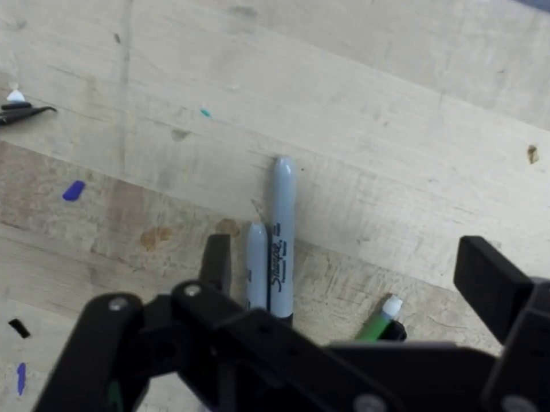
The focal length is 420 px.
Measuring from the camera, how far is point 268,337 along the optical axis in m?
0.089

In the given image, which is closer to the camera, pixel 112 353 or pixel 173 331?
pixel 112 353

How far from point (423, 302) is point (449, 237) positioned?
0.040 m

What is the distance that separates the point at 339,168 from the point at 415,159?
0.120 feet

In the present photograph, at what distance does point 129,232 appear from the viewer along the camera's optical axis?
0.737 feet

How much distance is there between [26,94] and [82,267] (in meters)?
0.095

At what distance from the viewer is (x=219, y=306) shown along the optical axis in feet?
0.350

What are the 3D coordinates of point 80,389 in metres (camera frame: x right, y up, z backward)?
(-0.037, -0.035, -0.079)

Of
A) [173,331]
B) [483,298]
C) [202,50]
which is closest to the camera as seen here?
[173,331]

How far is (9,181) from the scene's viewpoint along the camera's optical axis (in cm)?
21.7

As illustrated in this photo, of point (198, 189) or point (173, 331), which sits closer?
point (173, 331)

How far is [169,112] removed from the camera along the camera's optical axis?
0.203 meters

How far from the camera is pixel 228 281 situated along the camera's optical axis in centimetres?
14.2

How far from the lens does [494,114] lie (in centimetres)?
19.8

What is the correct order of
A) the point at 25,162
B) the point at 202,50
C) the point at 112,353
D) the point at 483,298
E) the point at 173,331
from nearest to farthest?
the point at 112,353
the point at 173,331
the point at 483,298
the point at 202,50
the point at 25,162

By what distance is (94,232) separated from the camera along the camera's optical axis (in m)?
0.225

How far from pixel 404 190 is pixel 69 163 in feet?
0.559

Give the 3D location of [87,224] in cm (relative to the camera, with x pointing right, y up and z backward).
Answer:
(-10.1, -1.0, -22.4)

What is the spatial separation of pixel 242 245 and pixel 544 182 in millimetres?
153

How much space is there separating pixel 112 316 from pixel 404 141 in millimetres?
156

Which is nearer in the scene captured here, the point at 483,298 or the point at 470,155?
the point at 483,298

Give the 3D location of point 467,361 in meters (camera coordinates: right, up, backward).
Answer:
(0.041, -0.034, -0.092)

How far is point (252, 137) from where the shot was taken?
20.6 centimetres
